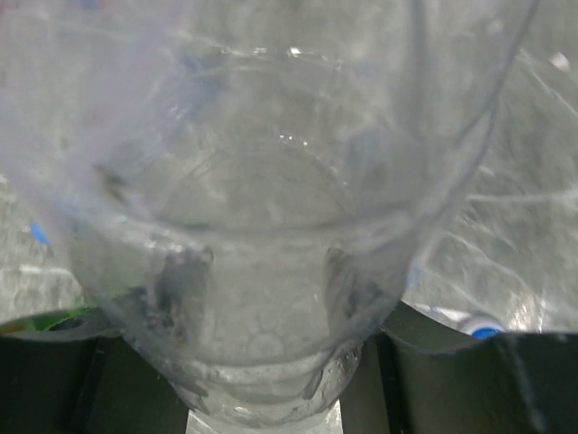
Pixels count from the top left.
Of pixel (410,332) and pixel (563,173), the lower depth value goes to pixel (410,332).
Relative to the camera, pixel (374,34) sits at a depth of 0.296m.
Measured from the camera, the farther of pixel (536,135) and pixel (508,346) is pixel (536,135).
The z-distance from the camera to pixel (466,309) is 0.256m.
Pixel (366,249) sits 0.294m from the camera.
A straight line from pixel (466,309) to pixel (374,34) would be 0.217m long.
